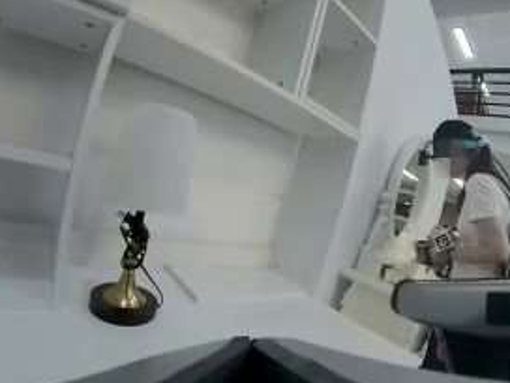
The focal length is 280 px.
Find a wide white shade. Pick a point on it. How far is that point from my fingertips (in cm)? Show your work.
Where the fingertips would meet: pixel (273, 336), depth: about 11.0 cm
Wide white shade: pixel (150, 164), depth: about 42.2 cm
Forward = object depth - fingertip depth = 42.2 - 11.0 = 31.2 cm
Right of the fingertips: about -16.9 cm
Down from the fingertips: about -11.9 cm
Straight-line distance = sqrt(forward^2 + right^2 + down^2) = sqrt(31.2^2 + (-16.9)^2 + (-11.9)^2) = 37.4 cm
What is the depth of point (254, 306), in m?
0.685
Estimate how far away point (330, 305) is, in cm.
137.8
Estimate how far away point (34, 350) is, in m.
0.311
